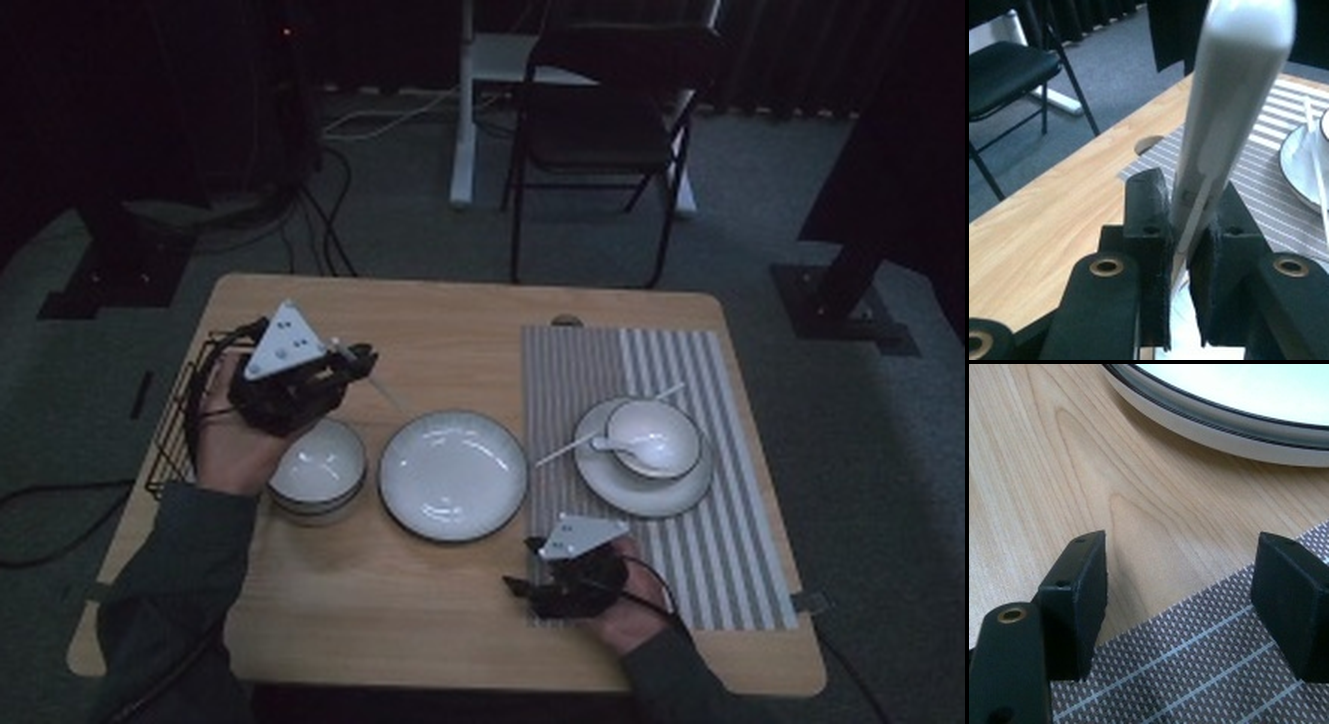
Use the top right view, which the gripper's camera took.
Checking the point at 1120,318 against the point at 1322,210, the one with less depth is the point at 1120,318.
The point at 1031,58 is at a depth of 49.8 inches.
Looking through the camera, the point at 1168,116 is about 23.4 inches away.
The scene depth at the point at 1003,86 is 45.5 inches.
As far as I can tell, the point at 1199,275 is 3.4 inches from the camera.
